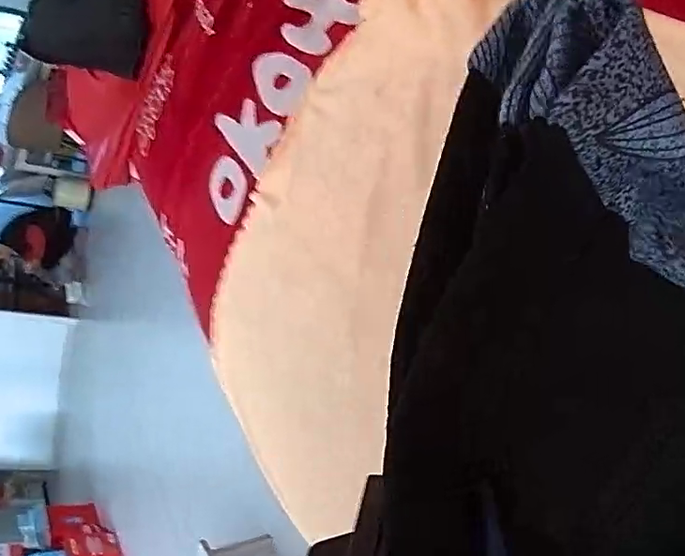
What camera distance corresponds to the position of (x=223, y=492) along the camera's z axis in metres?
1.705

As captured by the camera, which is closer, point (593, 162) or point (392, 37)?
point (593, 162)

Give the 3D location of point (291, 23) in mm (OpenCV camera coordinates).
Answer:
(-69, -299, 636)

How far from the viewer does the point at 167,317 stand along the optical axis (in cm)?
226.3

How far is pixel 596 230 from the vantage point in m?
0.142

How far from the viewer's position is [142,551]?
2358 mm

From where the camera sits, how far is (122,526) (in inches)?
102.17

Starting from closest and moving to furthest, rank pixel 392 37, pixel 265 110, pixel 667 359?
pixel 667 359 < pixel 392 37 < pixel 265 110

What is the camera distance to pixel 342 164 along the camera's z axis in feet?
1.624

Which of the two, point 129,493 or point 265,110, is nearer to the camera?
point 265,110

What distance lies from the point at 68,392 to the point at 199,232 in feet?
11.791

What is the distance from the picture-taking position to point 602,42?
13.6cm

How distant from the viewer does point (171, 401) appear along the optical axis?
2.133 metres

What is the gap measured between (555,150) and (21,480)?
17.054 ft

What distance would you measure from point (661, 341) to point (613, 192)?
0.042 m

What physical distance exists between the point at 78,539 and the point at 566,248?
3.303 meters

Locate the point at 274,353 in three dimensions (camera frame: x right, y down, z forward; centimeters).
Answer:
(-6.5, 7.0, 54.0)

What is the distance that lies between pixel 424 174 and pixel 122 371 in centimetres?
260.6

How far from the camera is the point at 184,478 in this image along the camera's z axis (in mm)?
1989

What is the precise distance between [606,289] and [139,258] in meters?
2.754

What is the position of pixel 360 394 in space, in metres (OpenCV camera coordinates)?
(0.013, 0.088, 0.434)

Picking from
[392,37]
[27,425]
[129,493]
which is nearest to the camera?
[392,37]
